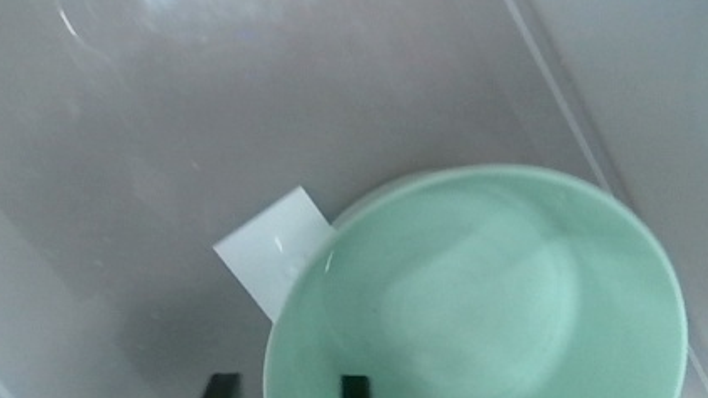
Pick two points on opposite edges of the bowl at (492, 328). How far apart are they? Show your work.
Actual size ≈ 12.0 cm
Opposite edges: (266, 352), (687, 333)
Size in pixels = √((687 - 266)² + (352 - 333)²) = 421 px
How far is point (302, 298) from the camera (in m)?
0.203
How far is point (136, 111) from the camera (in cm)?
20.3
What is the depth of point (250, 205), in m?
0.214
